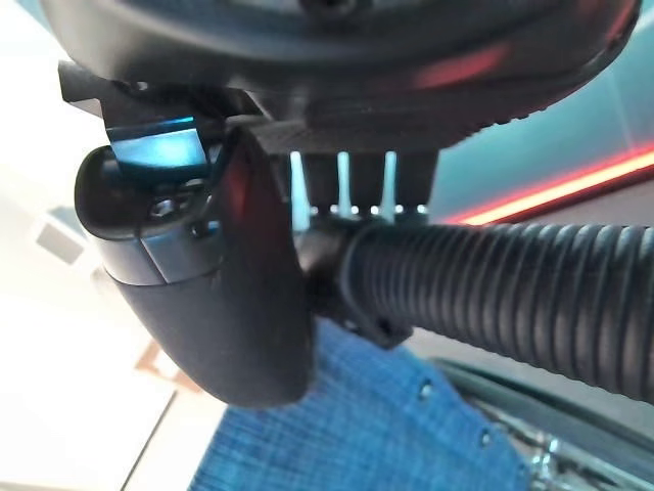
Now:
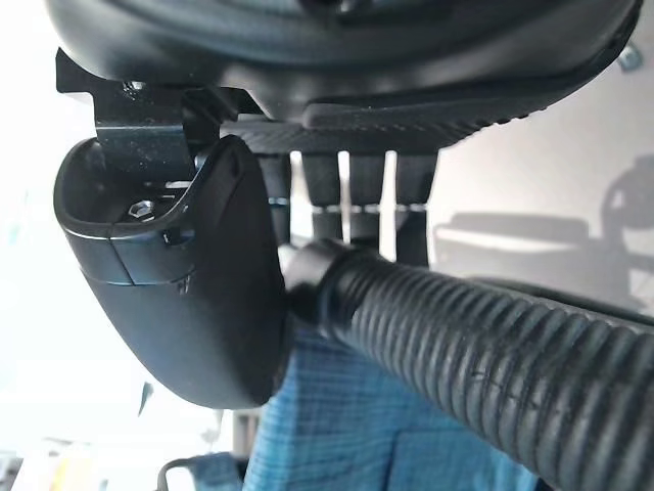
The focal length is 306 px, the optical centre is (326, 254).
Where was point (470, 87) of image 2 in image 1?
on the gripper
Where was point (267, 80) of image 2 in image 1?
on the gripper
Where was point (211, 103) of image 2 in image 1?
on the gripper
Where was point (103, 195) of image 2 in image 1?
on the gripper
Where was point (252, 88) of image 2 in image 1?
on the gripper
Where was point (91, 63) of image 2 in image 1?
on the gripper
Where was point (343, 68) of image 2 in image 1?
on the gripper
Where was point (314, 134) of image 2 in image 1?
on the gripper
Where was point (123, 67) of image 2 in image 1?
on the gripper
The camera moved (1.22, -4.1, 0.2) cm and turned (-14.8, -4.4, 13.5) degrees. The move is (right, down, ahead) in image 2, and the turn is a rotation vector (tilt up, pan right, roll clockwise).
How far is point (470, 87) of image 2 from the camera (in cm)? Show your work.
Same point in image 1: it moves with the camera, so can't triangulate
Depth by eye ≈ 5.5 cm
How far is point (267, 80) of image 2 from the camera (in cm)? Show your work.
Same point in image 1: it moves with the camera, so can't triangulate
Depth by eye ≈ 4.8 cm
